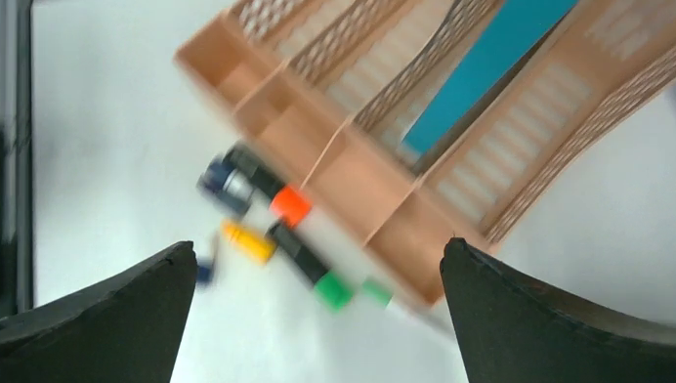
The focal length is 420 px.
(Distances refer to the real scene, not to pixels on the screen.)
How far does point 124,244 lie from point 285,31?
292mm

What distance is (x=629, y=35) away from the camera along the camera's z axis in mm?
405

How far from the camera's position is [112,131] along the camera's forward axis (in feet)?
1.490

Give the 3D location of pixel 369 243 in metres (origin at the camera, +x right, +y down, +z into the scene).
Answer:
(0.029, 0.049, 0.397)

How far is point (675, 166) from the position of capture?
0.451 m

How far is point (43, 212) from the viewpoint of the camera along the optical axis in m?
0.429

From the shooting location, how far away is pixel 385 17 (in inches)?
18.80

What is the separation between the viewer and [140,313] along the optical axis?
0.100 m

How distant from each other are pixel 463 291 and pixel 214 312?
1.090 feet

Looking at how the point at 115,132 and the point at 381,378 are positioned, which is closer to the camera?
the point at 381,378

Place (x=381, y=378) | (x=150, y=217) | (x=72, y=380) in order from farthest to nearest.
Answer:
(x=150, y=217)
(x=381, y=378)
(x=72, y=380)

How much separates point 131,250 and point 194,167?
0.106 meters

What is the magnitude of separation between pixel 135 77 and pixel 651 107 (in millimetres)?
573

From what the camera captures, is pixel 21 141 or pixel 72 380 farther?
pixel 21 141

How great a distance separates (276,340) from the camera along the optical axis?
400 mm

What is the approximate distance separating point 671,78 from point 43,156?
568 millimetres

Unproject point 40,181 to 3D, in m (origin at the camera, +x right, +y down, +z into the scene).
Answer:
(-0.320, -0.011, 0.438)

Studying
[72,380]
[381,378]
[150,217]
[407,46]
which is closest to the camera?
[72,380]

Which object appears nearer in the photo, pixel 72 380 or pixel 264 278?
pixel 72 380

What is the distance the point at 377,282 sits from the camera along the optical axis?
0.412 m

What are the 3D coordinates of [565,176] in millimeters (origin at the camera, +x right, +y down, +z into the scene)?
(237, -16, 448)

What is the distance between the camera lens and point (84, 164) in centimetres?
44.4

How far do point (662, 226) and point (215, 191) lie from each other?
45.3 centimetres
